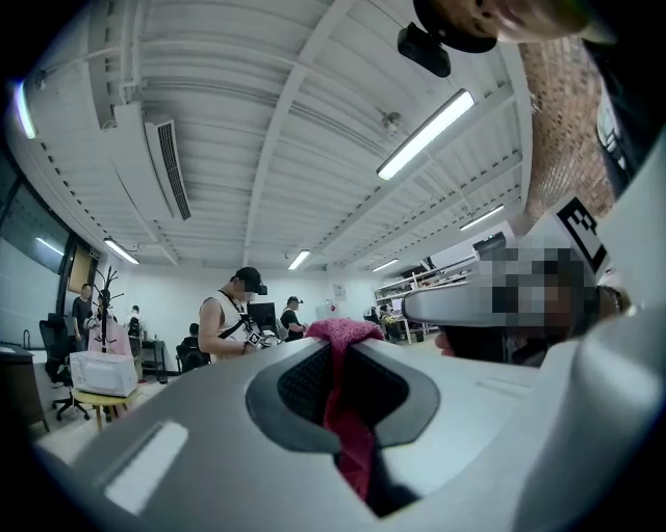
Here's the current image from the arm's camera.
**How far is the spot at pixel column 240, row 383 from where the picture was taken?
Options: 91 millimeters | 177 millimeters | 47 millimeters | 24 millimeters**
47 millimeters

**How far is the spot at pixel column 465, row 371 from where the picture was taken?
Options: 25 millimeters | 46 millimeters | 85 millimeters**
46 millimeters

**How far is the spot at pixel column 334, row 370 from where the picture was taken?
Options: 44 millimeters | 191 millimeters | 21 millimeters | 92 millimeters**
92 millimeters

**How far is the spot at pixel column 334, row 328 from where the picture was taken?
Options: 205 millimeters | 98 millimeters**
98 millimeters

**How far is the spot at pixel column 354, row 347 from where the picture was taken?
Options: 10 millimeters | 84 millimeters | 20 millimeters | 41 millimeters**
84 millimeters

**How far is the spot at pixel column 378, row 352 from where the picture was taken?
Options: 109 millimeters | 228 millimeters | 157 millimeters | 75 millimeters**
75 millimeters

